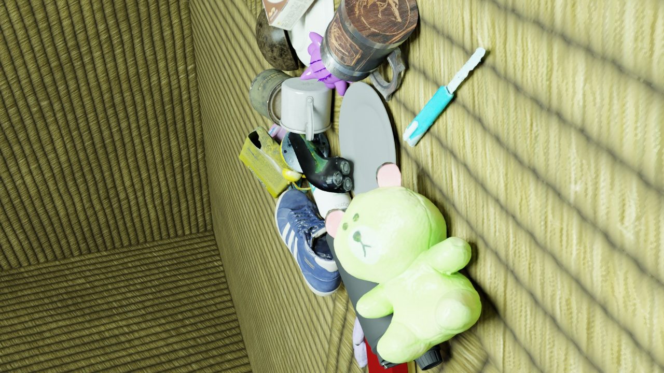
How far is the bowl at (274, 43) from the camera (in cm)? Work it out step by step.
Edge pixels: (263, 8), (287, 70)
Actual size across the view ≈ 11.8 cm
Size in pixels = √((287 − 263)² + (70 − 8)²) = 66 px
Focal length ≈ 480 px
Depth = focal length × actual size ÷ size in pixels = 480 × 11.8 ÷ 66 = 85.8 cm
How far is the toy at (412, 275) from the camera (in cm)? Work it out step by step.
Edge pixels: (378, 168), (462, 332)
Actual size across the view ≈ 19.6 cm
Size in pixels = √((462 − 378)² + (332 − 168)²) = 184 px
Depth = focal length × actual size ÷ size in pixels = 480 × 19.6 ÷ 184 = 51.1 cm
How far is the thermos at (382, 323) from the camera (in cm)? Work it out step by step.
Edge pixels: (327, 243), (442, 359)
Actual size across the view ≈ 20.3 cm
Size in pixels = √((442 − 327)² + (359 − 243)²) = 163 px
Depth = focal length × actual size ÷ size in pixels = 480 × 20.3 ÷ 163 = 59.8 cm
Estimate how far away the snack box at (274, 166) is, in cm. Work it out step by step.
Edge pixels: (247, 136), (289, 185)
Actual size across the view ≈ 12.7 cm
Size in pixels = √((289 − 247)² + (185 − 136)²) = 65 px
Depth = focal length × actual size ÷ size in pixels = 480 × 12.7 ÷ 65 = 93.8 cm
